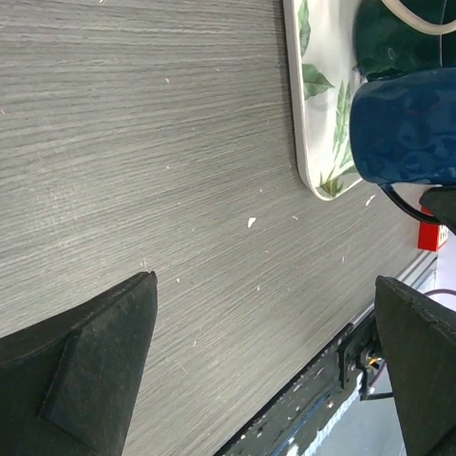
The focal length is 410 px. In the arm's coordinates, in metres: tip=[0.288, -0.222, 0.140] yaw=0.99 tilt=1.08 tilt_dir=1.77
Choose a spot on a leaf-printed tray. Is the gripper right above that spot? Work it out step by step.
Leaf-printed tray: pixel (323, 73)
Going straight down, the gripper lands at: (83, 235)
Gap right in the picture ≈ 0.231 m
Gap up in the picture ≈ 0.111 m
Picture right, in the arm's axes = (cos(yaw), sin(yaw)) = (cos(0.99), sin(0.99)) = (0.549, 0.836)
Picture up, in the arm's axes = (-sin(yaw), cos(yaw)) = (-0.836, 0.549)
Move = gap right × picture right + gap up × picture up = 0.231 × (0.549, 0.836) + 0.111 × (-0.836, 0.549) = (0.034, 0.254) m
Target = tip + move = (0.288, -0.222) + (0.034, 0.254) = (0.322, 0.032) m
Length of the move = √(0.034² + 0.254²) = 0.256 m
Lined up (within 0.02 m)? 0.256 ≥ 0.02, so no
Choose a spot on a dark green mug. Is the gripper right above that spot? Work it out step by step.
Dark green mug: pixel (396, 49)
Going straight down, the gripper lands at: (83, 235)
Gap right in the picture ≈ 0.284 m
Gap up in the picture ≈ 0.135 m
Picture right, in the arm's axes = (cos(yaw), sin(yaw)) = (cos(0.99), sin(0.99)) = (0.549, 0.836)
Picture up, in the arm's axes = (-sin(yaw), cos(yaw)) = (-0.836, 0.549)
Move = gap right × picture right + gap up × picture up = 0.284 × (0.549, 0.836) + 0.135 × (-0.836, 0.549) = (0.043, 0.312) m
Target = tip + move = (0.288, -0.222) + (0.043, 0.312) = (0.331, 0.090) m
Length of the move = √(0.043² + 0.312²) = 0.315 m
Lined up (within 0.02 m)? 0.315 ≥ 0.02, so no
